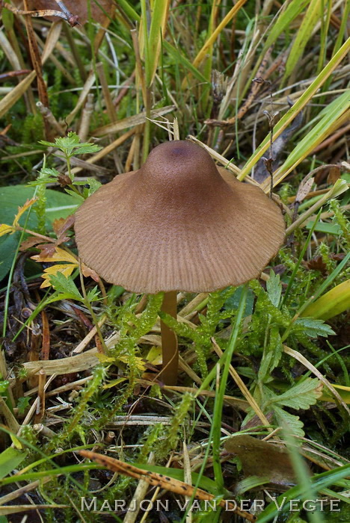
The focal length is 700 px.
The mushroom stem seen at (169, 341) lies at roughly 0.13 metres from the camera.
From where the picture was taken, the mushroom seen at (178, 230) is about 0.11 metres away.
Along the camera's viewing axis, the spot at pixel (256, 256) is 0.11 metres out.
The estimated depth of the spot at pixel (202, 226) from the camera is 0.11 metres.
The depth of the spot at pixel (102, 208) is 0.12 metres.
